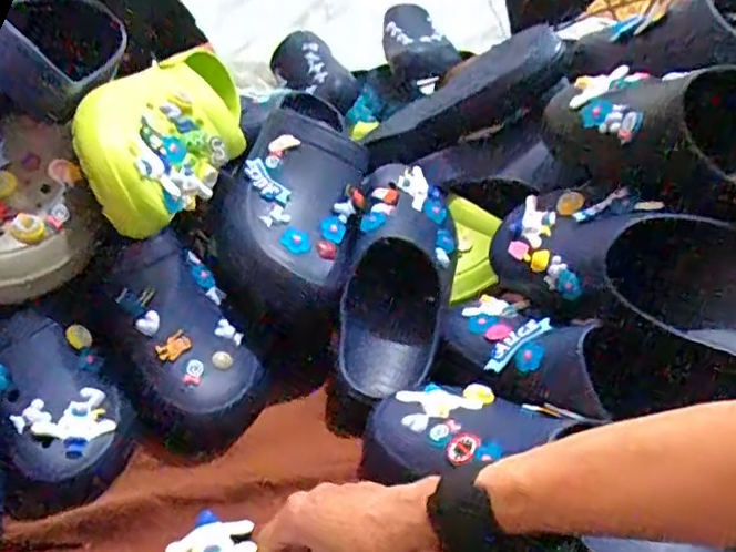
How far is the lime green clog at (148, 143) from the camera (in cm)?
63.9
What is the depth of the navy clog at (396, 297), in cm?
63.8
